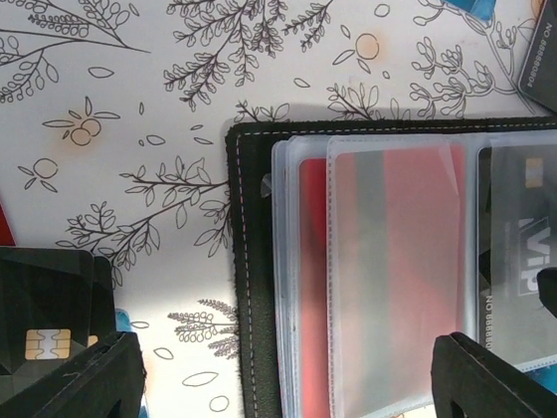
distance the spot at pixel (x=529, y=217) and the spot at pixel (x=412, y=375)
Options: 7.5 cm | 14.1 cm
7.5 cm
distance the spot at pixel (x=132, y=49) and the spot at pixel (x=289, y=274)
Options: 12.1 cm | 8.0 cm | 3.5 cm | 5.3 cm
8.0 cm
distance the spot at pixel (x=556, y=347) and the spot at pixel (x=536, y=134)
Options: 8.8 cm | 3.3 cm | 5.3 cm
8.8 cm
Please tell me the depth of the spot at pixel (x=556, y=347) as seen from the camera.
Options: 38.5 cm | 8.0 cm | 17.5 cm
17.5 cm
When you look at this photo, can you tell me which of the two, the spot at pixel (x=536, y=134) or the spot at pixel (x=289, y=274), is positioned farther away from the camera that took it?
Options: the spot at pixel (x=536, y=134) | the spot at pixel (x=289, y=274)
the spot at pixel (x=536, y=134)
